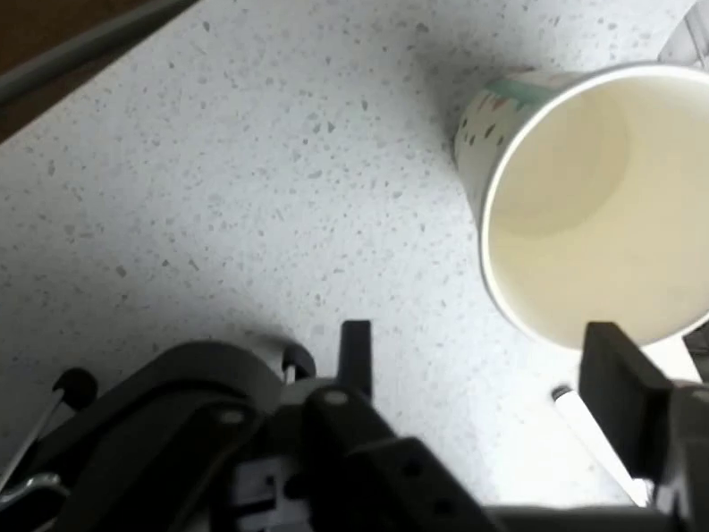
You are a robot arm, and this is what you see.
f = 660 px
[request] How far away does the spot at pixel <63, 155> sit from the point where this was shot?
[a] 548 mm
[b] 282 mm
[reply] [b] 282 mm
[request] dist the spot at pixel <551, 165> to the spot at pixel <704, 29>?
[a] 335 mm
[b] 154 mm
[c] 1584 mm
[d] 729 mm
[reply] [a] 335 mm
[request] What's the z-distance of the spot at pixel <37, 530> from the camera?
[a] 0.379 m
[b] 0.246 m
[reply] [b] 0.246 m
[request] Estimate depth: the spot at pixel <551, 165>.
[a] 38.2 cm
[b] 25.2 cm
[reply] [b] 25.2 cm
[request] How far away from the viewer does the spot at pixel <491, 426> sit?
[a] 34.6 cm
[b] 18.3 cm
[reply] [a] 34.6 cm
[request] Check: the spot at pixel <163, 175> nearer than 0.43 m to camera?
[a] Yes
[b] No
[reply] [a] Yes
